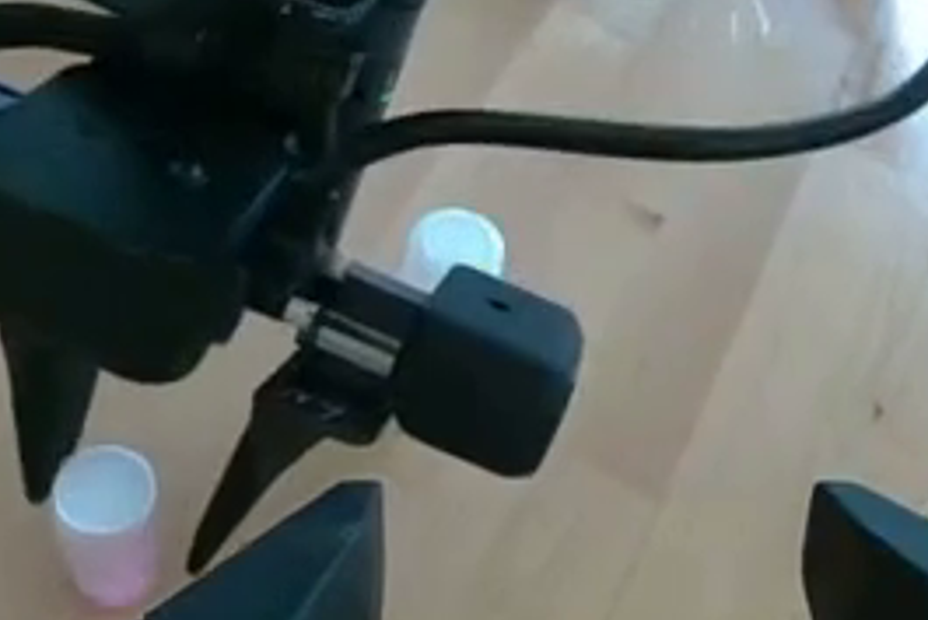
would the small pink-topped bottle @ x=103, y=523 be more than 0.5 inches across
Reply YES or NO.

YES

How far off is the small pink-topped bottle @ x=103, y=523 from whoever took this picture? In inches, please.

~11.8 inches

